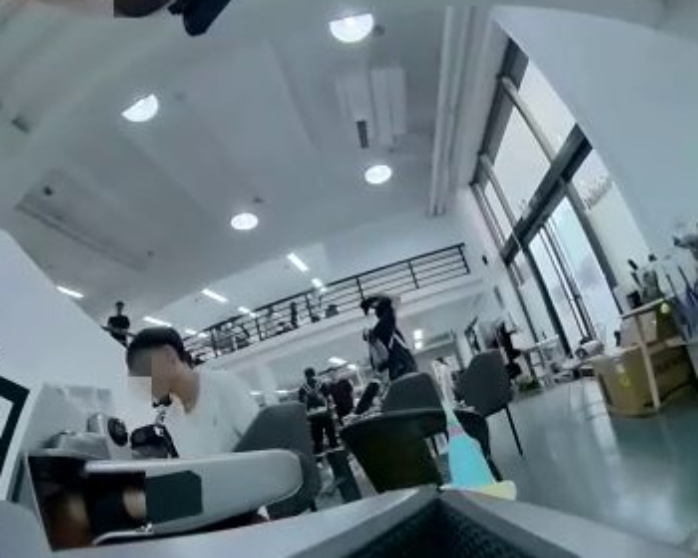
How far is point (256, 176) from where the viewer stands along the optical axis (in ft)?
19.915

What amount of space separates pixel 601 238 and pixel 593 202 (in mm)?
408

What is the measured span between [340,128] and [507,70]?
2.877m

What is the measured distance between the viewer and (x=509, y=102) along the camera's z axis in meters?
3.777

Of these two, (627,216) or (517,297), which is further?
(517,297)

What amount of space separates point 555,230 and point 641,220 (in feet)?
5.872

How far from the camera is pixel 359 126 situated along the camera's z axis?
4.718 metres

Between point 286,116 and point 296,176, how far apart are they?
55.41 inches

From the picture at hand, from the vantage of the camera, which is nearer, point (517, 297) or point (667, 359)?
point (667, 359)

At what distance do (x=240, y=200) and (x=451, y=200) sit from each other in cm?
451.5

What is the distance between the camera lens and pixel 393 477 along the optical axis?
2.632 ft

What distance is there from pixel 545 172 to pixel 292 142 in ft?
13.772

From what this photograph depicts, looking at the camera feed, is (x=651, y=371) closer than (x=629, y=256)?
Yes

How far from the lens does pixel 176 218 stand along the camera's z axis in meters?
6.460

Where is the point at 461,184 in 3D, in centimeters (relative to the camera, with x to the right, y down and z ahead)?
(223.3, -206.0, 604.2)

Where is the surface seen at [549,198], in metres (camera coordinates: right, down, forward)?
(2.458, -1.164, 3.328)

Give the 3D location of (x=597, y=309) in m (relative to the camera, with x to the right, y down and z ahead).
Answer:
(2.927, 0.248, 2.803)

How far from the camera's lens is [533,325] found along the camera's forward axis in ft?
15.165

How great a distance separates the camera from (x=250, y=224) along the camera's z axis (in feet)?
22.133

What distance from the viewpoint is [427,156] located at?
6160 millimetres

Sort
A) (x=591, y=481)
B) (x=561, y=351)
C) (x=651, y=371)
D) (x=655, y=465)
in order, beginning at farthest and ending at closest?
(x=561, y=351)
(x=651, y=371)
(x=591, y=481)
(x=655, y=465)

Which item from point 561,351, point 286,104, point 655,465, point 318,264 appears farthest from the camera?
point 318,264

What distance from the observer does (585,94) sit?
198.8 cm
